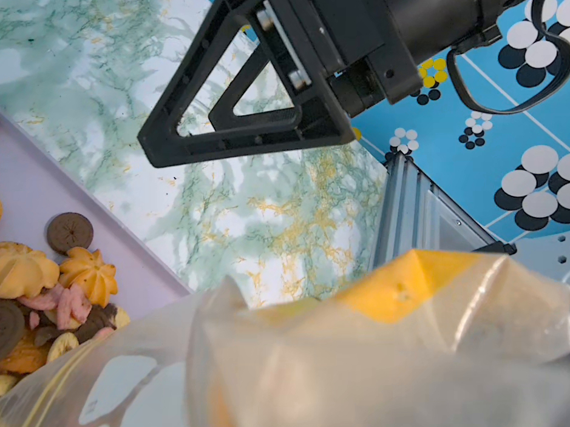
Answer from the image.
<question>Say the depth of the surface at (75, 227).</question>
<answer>30.0 centimeters</answer>
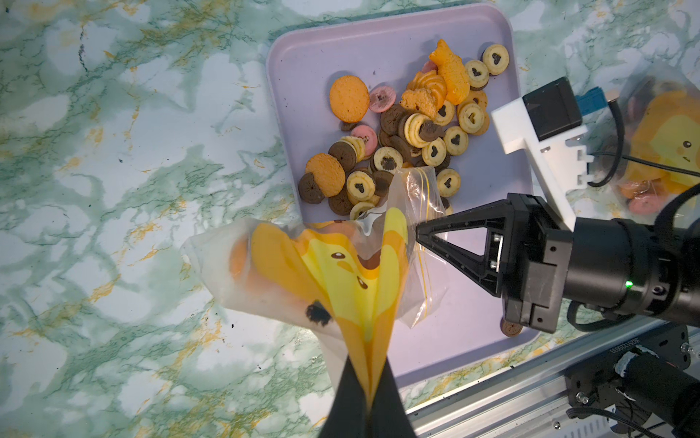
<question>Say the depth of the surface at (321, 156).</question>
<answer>25.1 centimeters</answer>
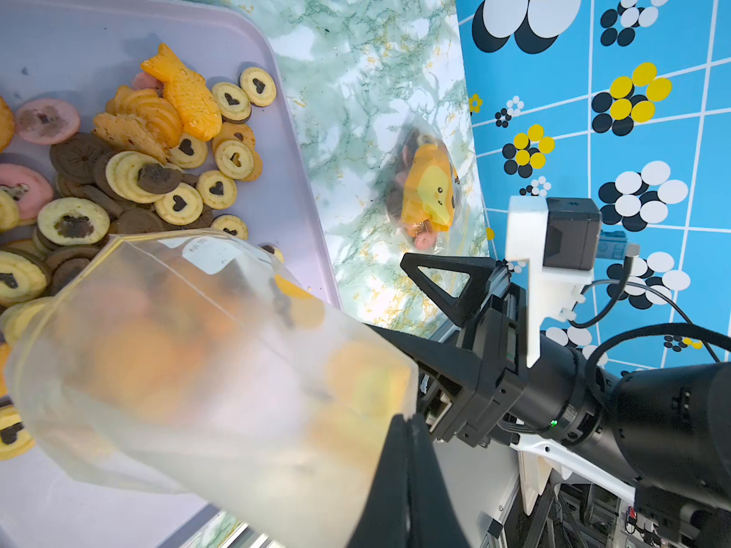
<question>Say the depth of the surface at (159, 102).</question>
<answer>22.4 centimeters</answer>
